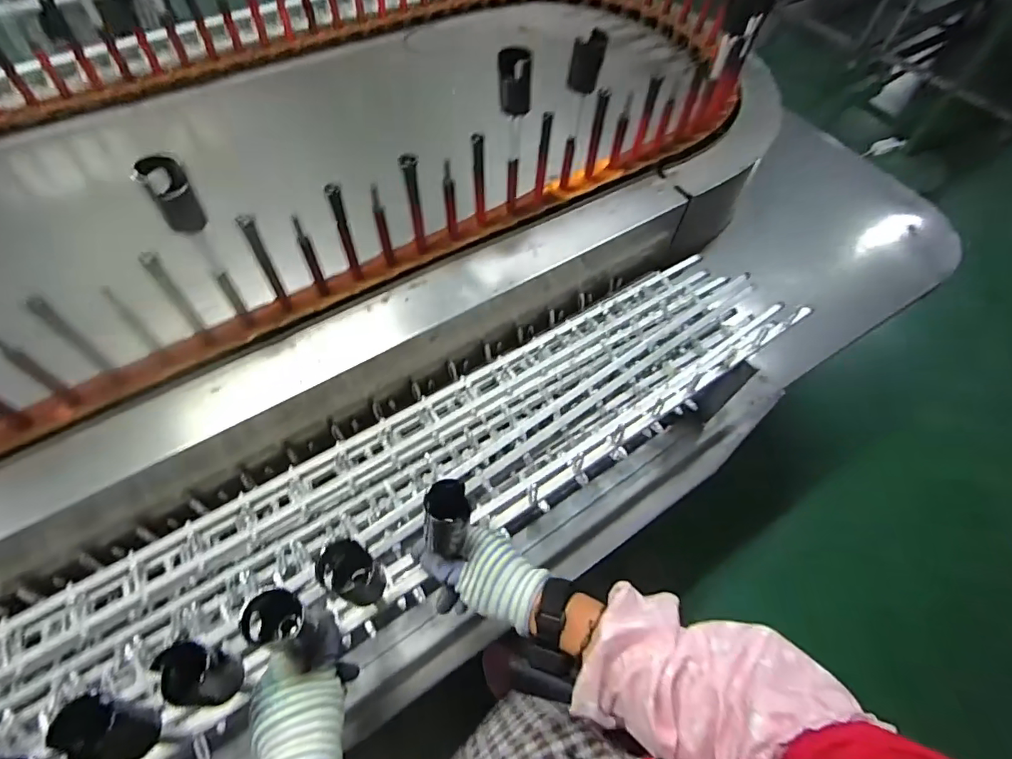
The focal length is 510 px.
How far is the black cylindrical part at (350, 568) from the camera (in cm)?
43.4
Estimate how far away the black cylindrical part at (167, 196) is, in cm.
49.8
